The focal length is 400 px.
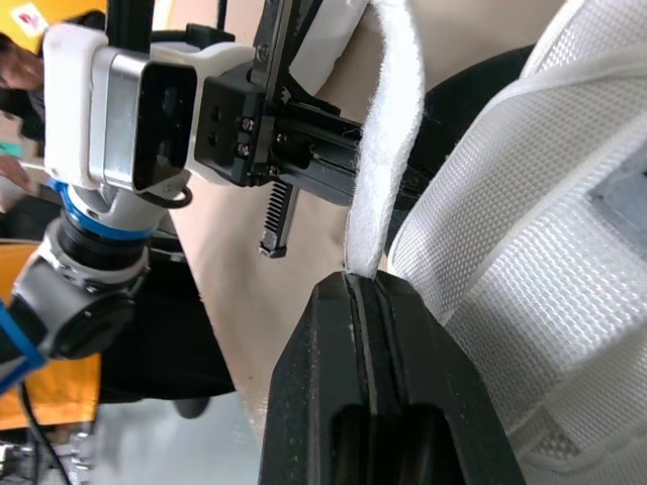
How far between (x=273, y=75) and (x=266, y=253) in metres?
0.084

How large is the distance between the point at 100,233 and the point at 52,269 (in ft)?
0.155

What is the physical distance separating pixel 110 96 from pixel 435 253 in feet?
0.331

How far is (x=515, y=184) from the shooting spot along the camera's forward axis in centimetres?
8.4

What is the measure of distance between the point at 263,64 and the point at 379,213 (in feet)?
0.332

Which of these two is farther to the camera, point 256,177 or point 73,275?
point 73,275

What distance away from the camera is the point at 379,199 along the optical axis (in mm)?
82

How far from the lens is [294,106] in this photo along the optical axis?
161 mm

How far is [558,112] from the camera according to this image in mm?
84

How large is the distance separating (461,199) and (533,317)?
35 mm

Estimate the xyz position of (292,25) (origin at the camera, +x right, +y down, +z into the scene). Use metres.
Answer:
(-0.012, -0.086, 0.155)

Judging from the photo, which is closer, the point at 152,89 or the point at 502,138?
the point at 502,138

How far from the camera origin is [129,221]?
248 mm

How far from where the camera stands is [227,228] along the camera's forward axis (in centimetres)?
32.1

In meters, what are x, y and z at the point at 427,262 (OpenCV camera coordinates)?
(0.027, 0.005, 0.103)

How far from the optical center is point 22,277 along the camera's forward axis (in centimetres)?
26.2

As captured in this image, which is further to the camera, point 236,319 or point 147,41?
point 236,319

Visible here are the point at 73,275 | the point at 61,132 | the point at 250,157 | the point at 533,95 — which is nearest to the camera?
the point at 533,95

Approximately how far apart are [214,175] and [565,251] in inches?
5.42

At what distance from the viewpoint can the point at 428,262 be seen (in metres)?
0.102

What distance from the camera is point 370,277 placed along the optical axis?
0.083 m

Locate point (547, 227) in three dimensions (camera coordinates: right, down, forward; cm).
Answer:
(4.1, -0.3, 7.2)

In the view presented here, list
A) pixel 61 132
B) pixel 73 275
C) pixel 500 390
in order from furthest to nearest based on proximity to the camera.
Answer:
pixel 73 275 → pixel 61 132 → pixel 500 390
